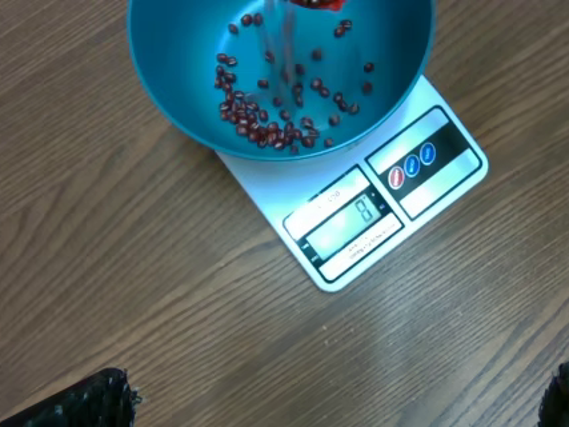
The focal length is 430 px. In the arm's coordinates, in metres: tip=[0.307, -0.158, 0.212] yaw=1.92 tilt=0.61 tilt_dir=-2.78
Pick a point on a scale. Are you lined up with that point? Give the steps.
Scale: pixel (368, 212)
Spot straight below the gripper: (344, 335)
Gap right in the picture: about 0.016 m
Gap up in the picture: about 0.086 m
Picture right, in the arm's axes = (cos(yaw), sin(yaw)) = (cos(1.92), sin(1.92)) = (-0.342, 0.940)
Picture up, in the arm's axes = (-sin(yaw), cos(yaw)) = (-0.940, -0.342)
Move = gap right * picture right + gap up * picture up = 0.016 * (-0.342, 0.940) + 0.086 * (-0.940, -0.342) = (-0.086, -0.014) m
Target = tip + move = (0.307, -0.158) + (-0.086, -0.014) = (0.221, -0.172) m
Distance to move = sqrt((-0.086)^2 + (-0.014)^2) = 0.087 m
Lined up (within 0.02 m)? 0.087 >= 0.02, so no
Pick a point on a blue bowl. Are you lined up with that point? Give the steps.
Blue bowl: pixel (181, 54)
Spot straight below the gripper: (344, 335)
Gap right in the picture: about -0.105 m
Gap up in the picture: about 0.180 m
Picture right, in the arm's axes = (cos(yaw), sin(yaw)) = (cos(1.92), sin(1.92)) = (-0.342, 0.940)
Picture up, in the arm's axes = (-sin(yaw), cos(yaw)) = (-0.940, -0.342)
Move = gap right * picture right + gap up * picture up = -0.105 * (-0.342, 0.940) + 0.180 * (-0.940, -0.342) = (-0.133, -0.160) m
Target = tip + move = (0.307, -0.158) + (-0.133, -0.160) = (0.174, -0.318) m
Distance to move = sqrt((-0.133)^2 + (-0.160)^2) = 0.208 m
Lined up (within 0.02 m)? 0.208 >= 0.02, so no
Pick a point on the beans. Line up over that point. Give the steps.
Beans: pixel (265, 114)
Spot straight below the gripper: (344, 335)
Gap right in the picture: about -0.054 m
Gap up in the picture: about 0.150 m
Picture right, in the arm's axes = (cos(yaw), sin(yaw)) = (cos(1.92), sin(1.92)) = (-0.342, 0.940)
Picture up, in the arm's axes = (-sin(yaw), cos(yaw)) = (-0.940, -0.342)
Move = gap right * picture right + gap up * picture up = -0.054 * (-0.342, 0.940) + 0.150 * (-0.940, -0.342) = (-0.123, -0.102) m
Target = tip + move = (0.307, -0.158) + (-0.123, -0.102) = (0.184, -0.260) m
Distance to move = sqrt((-0.123)^2 + (-0.102)^2) = 0.160 m
Lined up to begin with (within 0.02 m)? 0.160 >= 0.02, so no
